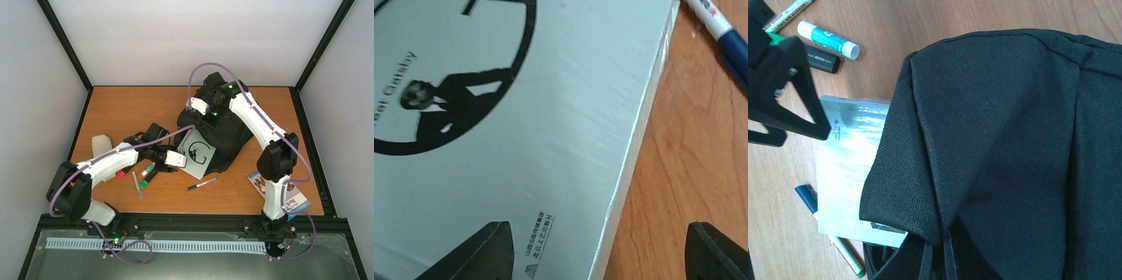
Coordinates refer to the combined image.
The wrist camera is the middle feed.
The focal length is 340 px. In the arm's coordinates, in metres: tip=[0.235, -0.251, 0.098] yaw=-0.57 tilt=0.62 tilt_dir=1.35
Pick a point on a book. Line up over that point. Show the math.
Book: at (490, 88)
Spot straight below the gripper: (619, 228)
Offset right in the image: about -0.056 m
Offset up in the image: about 0.056 m
Image right, in the arm's axes = (cos(yaw), sin(yaw)) = (cos(-0.57), sin(-0.57)) = (0.842, -0.540)
Image up, in the arm's axes = (-sin(yaw), cos(yaw)) = (0.540, 0.842)
Move = offset right * image right + offset up * image up = -0.056 * (0.842, -0.540) + 0.056 * (0.540, 0.842) = (-0.017, 0.077) m
Goal = tip + move = (0.235, -0.251) + (-0.017, 0.077) = (0.218, -0.174) m
Distance to move = sqrt((-0.017)^2 + 0.077^2) = 0.079 m
Lined up to begin with (within 0.02 m)? 0.079 >= 0.02, so no
